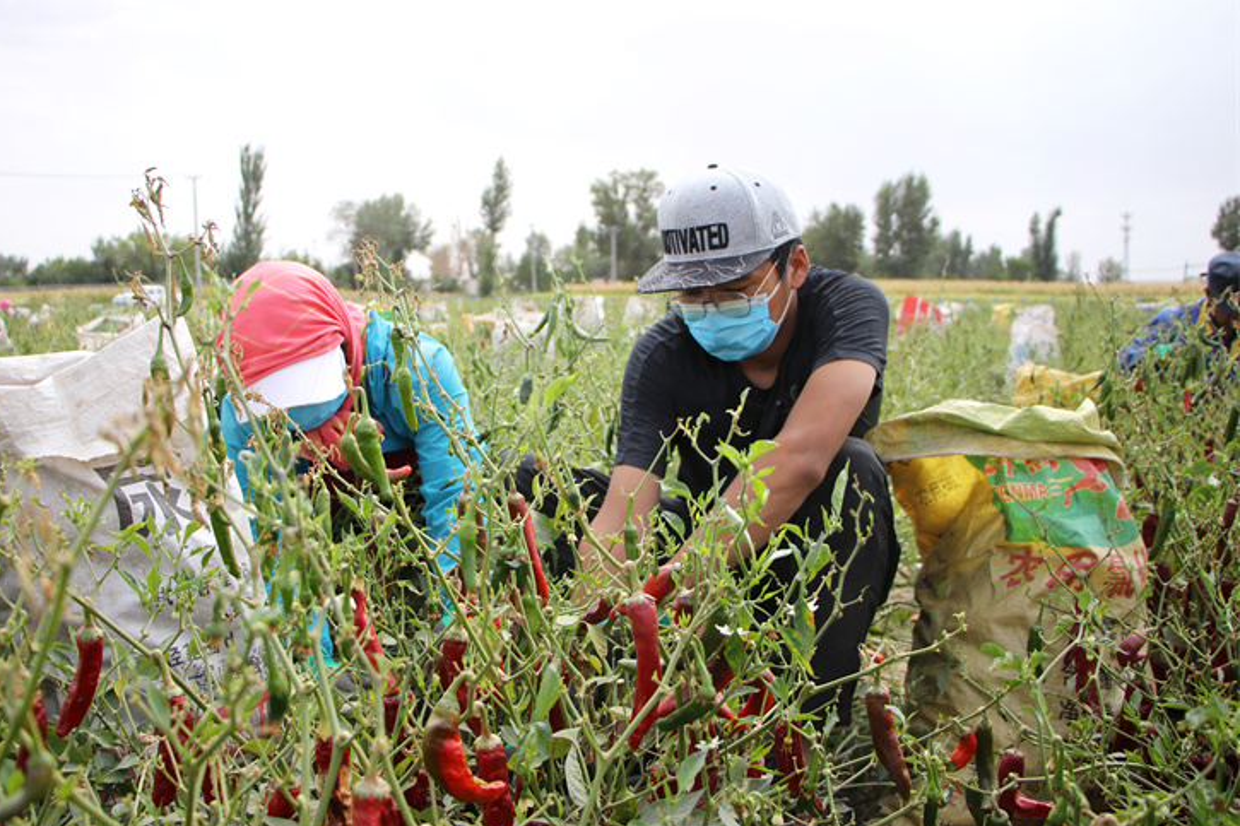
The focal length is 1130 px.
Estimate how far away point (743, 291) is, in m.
1.781
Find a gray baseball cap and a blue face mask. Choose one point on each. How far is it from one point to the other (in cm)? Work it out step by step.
Gray baseball cap: pixel (719, 230), depth: about 176.5 cm
Blue face mask: pixel (738, 330), depth: about 179.8 cm
Gap across the image: about 15.9 cm
Depth gap = 179.8 - 176.5 = 3.3 cm
Total distance = sqrt(gap across the image^2 + depth gap^2) = sqrt(15.9^2 + 3.3^2) = 16.2 cm
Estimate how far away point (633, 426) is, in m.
1.885
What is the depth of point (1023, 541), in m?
1.610
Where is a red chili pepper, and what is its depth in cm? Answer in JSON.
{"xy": [643, 660], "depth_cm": 96.7}
